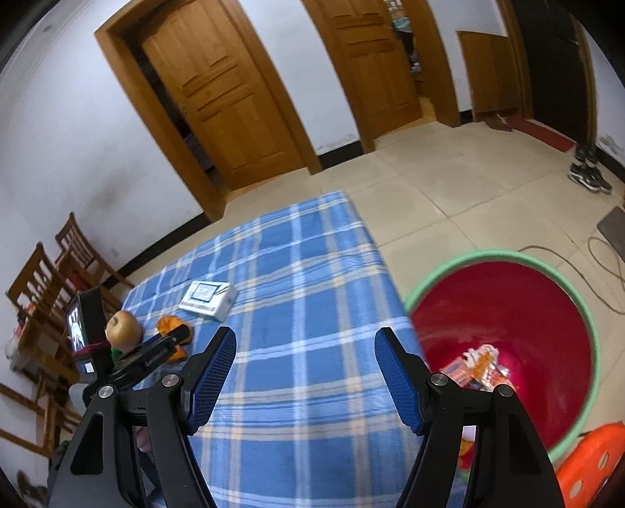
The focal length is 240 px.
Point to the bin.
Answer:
(550, 297)

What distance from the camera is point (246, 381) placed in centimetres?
21.4

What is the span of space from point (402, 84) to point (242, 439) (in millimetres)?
2511

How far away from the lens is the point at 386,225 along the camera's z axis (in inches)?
44.78

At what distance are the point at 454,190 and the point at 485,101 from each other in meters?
1.387

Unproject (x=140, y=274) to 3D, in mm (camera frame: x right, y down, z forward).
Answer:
(-1645, 171, 1912)

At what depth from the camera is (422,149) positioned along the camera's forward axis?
5.011 feet

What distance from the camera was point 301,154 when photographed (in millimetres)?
1761

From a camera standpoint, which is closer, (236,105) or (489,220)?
(489,220)

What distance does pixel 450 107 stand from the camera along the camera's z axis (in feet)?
5.193

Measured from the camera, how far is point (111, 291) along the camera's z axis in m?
1.963

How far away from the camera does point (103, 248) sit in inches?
69.49

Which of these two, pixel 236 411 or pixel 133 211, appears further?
pixel 133 211

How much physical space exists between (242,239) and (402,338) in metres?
0.292

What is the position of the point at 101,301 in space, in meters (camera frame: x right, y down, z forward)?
(-0.203, 0.043, 0.165)

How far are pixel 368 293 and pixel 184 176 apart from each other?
183.3cm

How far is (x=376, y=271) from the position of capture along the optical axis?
252 millimetres

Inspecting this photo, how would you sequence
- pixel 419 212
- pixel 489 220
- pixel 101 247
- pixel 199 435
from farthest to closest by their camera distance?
pixel 101 247 → pixel 419 212 → pixel 489 220 → pixel 199 435
